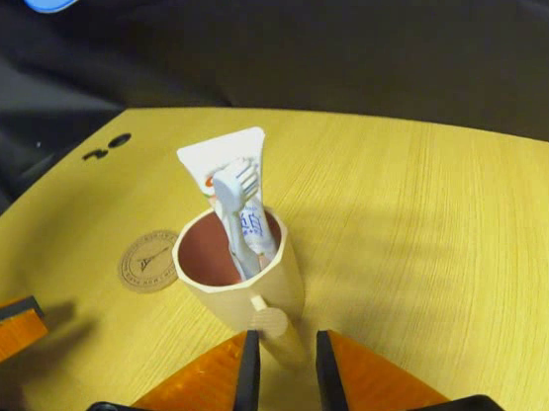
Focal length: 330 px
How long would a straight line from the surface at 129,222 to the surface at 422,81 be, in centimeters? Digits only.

43.0

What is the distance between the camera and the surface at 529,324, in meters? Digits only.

0.179

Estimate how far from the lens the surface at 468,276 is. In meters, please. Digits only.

0.232

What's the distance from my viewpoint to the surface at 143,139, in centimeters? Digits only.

56.4

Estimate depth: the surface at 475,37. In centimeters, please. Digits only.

24.6

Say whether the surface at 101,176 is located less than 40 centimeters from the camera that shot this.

No

